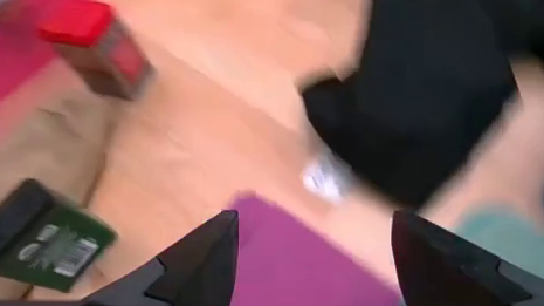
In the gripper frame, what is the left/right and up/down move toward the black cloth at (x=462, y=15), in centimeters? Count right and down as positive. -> 14.2, -5.7
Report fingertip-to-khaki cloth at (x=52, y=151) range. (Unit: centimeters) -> 29.3
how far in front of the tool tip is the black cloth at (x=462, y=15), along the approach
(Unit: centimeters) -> 24.3
